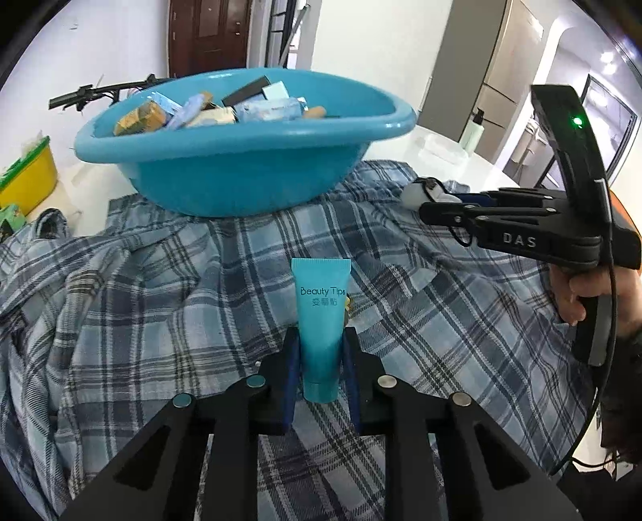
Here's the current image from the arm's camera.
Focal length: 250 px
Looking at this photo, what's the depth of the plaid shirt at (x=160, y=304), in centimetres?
Its depth is about 13.8 centimetres.
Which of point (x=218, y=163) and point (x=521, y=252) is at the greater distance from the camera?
Point (x=218, y=163) is the farther one.
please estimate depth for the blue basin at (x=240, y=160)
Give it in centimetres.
I'd say 12.9 centimetres.
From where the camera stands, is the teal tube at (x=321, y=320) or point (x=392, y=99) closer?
Going with the teal tube at (x=321, y=320).
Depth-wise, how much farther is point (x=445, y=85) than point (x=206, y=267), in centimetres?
107.4 centimetres farther.
